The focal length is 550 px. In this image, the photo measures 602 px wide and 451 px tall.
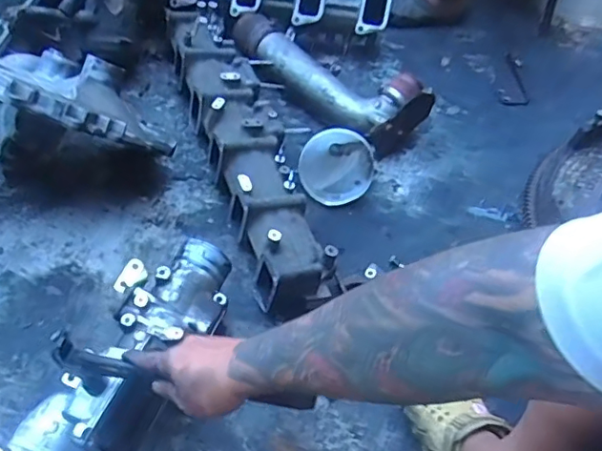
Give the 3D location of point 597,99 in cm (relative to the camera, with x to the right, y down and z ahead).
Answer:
(69.1, -29.1, 136.1)

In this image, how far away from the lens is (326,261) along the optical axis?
0.945m

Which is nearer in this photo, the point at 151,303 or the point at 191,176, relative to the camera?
the point at 151,303

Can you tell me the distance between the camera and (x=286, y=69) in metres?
1.242

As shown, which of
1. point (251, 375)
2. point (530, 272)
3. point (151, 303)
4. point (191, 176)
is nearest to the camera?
point (530, 272)

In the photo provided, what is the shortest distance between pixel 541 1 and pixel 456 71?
42.5 centimetres

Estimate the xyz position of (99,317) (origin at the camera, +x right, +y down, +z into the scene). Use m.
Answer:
(-0.353, 0.161, 0.928)

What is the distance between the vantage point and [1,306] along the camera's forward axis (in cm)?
92.6

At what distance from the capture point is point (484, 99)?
52.73 inches

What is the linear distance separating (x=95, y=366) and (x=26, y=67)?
736 millimetres

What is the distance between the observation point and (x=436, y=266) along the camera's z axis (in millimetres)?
370

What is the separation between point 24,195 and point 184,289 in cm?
51.4

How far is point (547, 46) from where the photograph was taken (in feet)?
4.880

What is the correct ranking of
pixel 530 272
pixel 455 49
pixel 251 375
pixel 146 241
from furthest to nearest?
1. pixel 455 49
2. pixel 146 241
3. pixel 251 375
4. pixel 530 272

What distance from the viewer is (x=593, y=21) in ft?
5.048

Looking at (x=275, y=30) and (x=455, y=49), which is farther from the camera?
(x=455, y=49)

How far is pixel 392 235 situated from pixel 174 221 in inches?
16.93

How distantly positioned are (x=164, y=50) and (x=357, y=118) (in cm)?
51.8

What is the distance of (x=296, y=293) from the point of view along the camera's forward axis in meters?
0.900

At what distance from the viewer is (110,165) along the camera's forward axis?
1163 millimetres

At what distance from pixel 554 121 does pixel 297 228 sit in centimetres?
71.6

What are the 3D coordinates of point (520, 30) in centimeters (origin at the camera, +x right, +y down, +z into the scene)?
(57.0, -50.6, 152.0)

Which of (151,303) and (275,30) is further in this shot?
(275,30)
